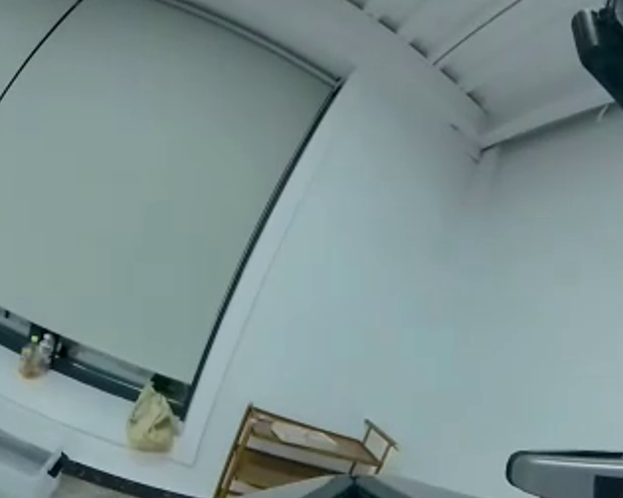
Work out how far the surface at (376, 384) is from the surface at (366, 224). (Unit: m)
0.88 meters
Which of the surface at (366, 224) and the surface at (285, 481) is the camera farther from?
the surface at (366, 224)
Range to the surface at (315, 376), in m?
1.41 meters
How far do you reckon the surface at (416, 109) is from the surface at (497, 129), in m?
0.53 meters
Which has the lower depth value, the surface at (376, 384) or the surface at (416, 109)?
the surface at (376, 384)
